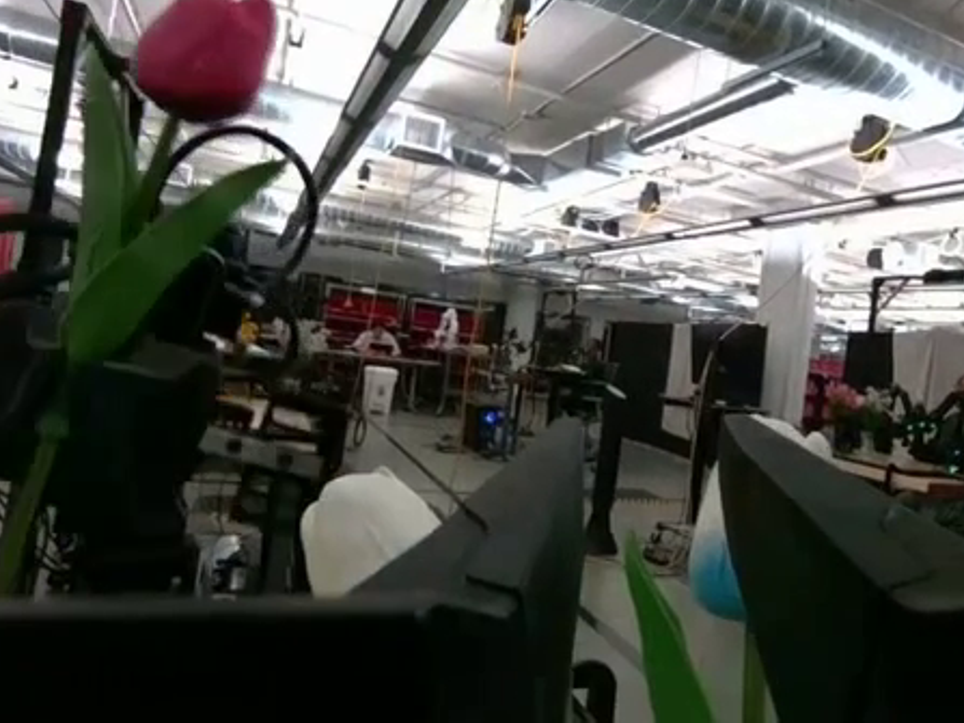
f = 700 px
1. If the image were cropped to keep only x >= width / 2, would the green tulip stem near (52, 439) be cut out?
yes
2. Suppose a fan blew on the green leaf near (91, 344) from the side that faces the centre of the picture. Which way would it get pushed, right or left?
left
3. Which way should I slide the crop box to centre the green tulip stem near (52, 439), right or left?
left
